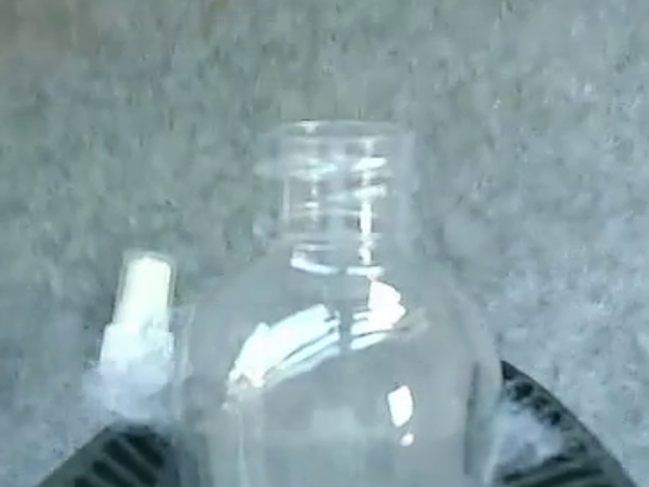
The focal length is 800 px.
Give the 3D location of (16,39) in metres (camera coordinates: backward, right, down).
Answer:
(-0.287, -0.111, -0.073)

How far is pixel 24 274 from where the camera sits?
0.269m

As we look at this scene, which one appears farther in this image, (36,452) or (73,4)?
(73,4)

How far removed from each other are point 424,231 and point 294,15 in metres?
0.091

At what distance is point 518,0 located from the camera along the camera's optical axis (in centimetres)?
29.5

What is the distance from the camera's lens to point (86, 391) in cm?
26.0

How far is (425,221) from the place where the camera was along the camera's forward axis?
10.88 inches

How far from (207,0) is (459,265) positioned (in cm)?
13.1

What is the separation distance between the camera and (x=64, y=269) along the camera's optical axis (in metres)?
0.269

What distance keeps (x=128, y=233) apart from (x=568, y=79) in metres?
0.162

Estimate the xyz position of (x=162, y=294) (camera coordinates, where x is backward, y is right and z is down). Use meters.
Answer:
(-0.267, -0.054, 0.017)

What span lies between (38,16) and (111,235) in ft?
0.282

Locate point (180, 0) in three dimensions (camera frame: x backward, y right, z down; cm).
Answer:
(-29.1, -5.2, -8.8)

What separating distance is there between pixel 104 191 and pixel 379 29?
11.3cm

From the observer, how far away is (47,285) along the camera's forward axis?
0.268 meters

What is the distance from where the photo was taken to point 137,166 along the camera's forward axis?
278 millimetres

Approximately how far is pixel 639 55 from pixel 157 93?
17.0cm

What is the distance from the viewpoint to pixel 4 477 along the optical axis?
25.3cm

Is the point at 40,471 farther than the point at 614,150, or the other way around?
the point at 614,150

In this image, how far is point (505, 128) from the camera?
0.934 ft

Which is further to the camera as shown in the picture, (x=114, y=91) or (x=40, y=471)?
(x=114, y=91)
